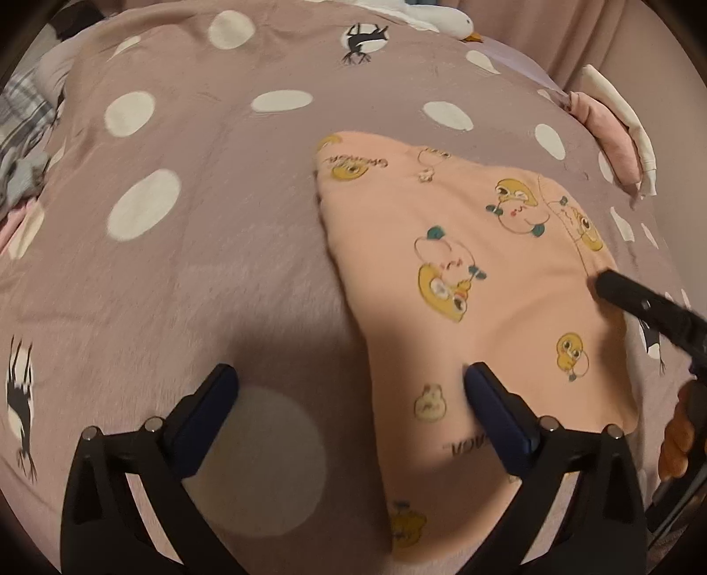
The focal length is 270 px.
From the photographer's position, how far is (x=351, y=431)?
10.5 centimetres

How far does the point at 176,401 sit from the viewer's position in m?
0.099

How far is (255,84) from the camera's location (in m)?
0.248

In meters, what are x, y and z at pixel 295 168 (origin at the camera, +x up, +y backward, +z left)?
(0.088, -0.181, 0.041)

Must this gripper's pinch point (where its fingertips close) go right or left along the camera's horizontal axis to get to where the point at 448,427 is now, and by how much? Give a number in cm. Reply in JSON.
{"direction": "right", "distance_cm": 3.7}

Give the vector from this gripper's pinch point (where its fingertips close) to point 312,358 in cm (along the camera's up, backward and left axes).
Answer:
(0.4, 1.2, 1.7)

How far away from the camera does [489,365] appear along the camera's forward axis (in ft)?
0.355

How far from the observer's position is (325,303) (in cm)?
13.1

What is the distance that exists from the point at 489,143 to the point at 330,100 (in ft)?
0.624

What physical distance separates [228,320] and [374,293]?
0.071 meters

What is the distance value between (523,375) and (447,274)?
6.3 centimetres

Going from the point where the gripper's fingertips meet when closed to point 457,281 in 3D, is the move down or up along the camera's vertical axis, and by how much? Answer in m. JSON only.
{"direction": "up", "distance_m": 0.039}

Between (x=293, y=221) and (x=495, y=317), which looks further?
(x=293, y=221)

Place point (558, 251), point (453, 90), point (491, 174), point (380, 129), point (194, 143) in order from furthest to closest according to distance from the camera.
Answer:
point (453, 90) > point (380, 129) > point (194, 143) > point (491, 174) > point (558, 251)

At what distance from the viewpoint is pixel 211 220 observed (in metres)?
0.150

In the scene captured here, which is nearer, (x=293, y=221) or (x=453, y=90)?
(x=293, y=221)

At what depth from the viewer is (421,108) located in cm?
27.2

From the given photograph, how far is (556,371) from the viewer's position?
10.6cm

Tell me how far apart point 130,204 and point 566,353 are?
30.5 centimetres

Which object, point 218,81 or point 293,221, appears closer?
point 293,221

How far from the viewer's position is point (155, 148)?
0.599 feet

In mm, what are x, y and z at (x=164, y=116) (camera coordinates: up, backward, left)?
(202, -209, 218)

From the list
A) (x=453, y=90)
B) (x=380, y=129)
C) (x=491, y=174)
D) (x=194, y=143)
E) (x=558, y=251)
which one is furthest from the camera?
(x=453, y=90)

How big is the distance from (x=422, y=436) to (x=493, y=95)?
44.4cm

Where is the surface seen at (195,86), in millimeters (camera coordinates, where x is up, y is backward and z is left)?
(254, -225, 196)

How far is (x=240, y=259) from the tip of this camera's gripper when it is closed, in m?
0.080
